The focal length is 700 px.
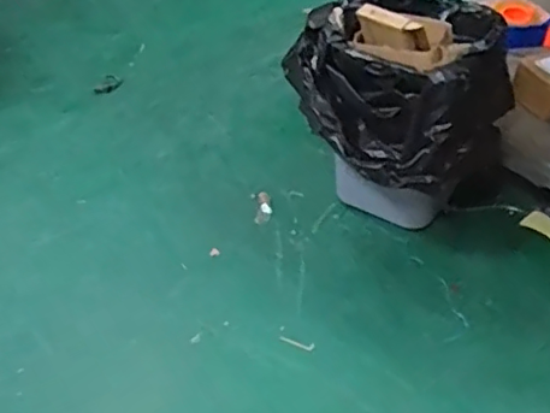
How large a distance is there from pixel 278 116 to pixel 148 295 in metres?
0.602

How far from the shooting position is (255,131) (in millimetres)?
1700

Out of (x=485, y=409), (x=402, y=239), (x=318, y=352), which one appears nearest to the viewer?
(x=485, y=409)

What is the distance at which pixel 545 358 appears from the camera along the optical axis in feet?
3.889

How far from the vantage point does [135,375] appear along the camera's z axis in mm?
1192

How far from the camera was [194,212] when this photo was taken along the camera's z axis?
57.23 inches

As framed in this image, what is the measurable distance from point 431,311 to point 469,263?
15.4 cm

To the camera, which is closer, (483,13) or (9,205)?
(483,13)

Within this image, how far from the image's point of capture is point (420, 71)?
1166 mm

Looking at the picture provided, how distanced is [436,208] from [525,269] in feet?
0.654

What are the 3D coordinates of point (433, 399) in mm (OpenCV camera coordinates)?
(253, 306, 1135)

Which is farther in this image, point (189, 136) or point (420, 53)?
point (189, 136)

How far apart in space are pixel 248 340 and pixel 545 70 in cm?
80.3

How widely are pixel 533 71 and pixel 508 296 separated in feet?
1.533

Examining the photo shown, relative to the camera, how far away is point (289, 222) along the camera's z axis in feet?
4.694

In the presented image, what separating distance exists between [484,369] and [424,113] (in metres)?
0.433

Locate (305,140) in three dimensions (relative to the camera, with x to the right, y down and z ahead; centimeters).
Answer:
(7.0, -15.4, 162.5)

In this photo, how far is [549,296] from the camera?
1288mm

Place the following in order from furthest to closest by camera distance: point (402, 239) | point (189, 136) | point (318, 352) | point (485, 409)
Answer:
point (189, 136) > point (402, 239) > point (318, 352) > point (485, 409)

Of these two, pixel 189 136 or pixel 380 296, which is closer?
pixel 380 296

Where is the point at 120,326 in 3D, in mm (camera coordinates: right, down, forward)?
(-278, 217, 1267)

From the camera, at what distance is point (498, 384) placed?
3.740 feet

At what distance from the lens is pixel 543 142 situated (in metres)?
1.431
